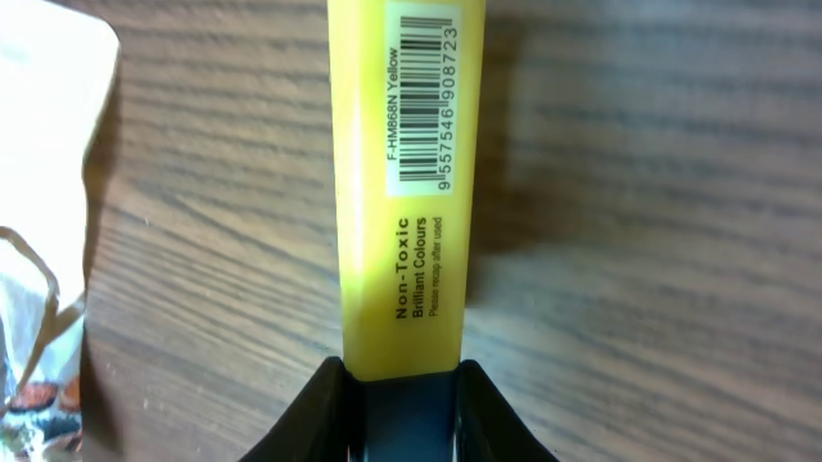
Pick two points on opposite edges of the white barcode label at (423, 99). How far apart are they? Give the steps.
Real size ≈ 1.2 cm
Opposite edges: (387, 99), (457, 99)
Size in pixels = 457 − 387 = 70 px
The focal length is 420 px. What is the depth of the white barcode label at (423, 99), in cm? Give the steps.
Depth = focal length × real size ÷ size in pixels = 420 × 1.2 ÷ 70 = 7.2 cm
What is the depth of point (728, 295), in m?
0.105
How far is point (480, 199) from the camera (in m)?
0.115
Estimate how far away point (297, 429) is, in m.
0.063
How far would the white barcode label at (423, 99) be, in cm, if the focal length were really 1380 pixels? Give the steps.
Depth = focal length × real size ÷ size in pixels = 1380 × 1.2 ÷ 70 = 23.7 cm
